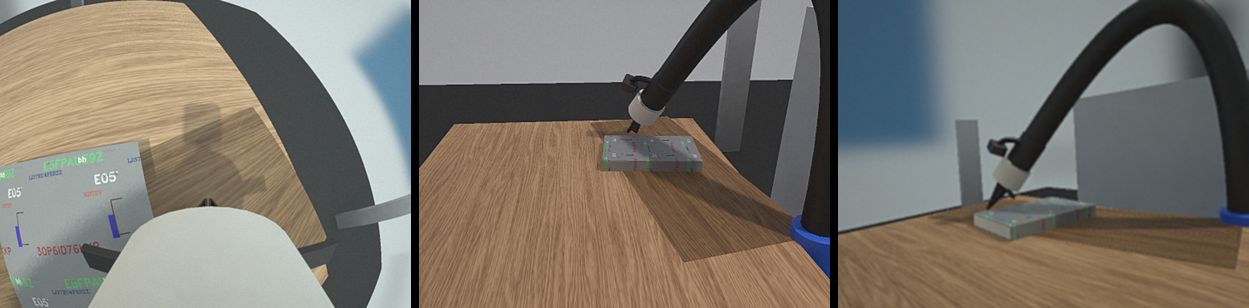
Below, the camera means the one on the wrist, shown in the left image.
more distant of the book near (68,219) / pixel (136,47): pixel (136,47)
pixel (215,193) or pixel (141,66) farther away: pixel (141,66)
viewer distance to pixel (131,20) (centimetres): 22.9
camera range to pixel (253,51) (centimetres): 228.4
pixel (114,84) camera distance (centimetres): 16.9
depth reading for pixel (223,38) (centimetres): 210.9
